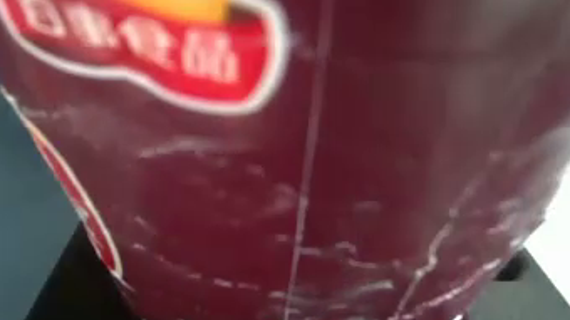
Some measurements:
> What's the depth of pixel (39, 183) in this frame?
32.8 cm.
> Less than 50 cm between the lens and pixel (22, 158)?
Yes.
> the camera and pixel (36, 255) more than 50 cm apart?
No.
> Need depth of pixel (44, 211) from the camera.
31.7 cm.
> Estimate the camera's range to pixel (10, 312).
28.3 cm.
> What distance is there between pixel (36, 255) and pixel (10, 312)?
3.4 cm.
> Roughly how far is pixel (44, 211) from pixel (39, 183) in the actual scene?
2.2 cm.
